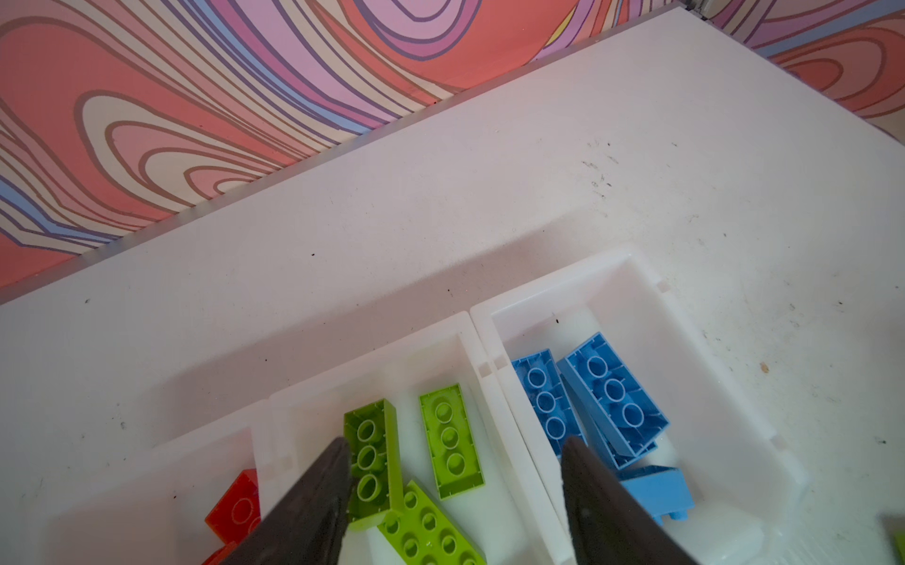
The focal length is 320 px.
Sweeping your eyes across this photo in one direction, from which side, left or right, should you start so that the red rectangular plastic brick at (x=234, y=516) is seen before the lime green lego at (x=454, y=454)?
left
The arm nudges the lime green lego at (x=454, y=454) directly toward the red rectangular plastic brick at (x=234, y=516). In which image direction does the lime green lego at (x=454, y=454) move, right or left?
left
